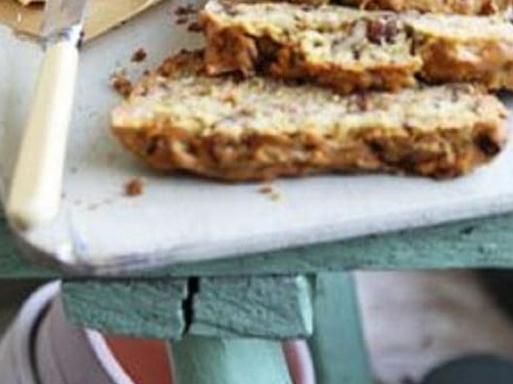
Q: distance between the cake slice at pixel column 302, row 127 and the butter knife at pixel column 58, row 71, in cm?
Straight line: 8.1cm.
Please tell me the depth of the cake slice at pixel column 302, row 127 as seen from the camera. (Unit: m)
Estimated at 0.830m.
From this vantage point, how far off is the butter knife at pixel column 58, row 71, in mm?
About 859mm.
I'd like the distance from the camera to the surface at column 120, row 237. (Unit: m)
Estimated at 0.812m.
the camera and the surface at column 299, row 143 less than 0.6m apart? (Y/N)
N
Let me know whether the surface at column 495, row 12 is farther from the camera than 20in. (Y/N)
Y
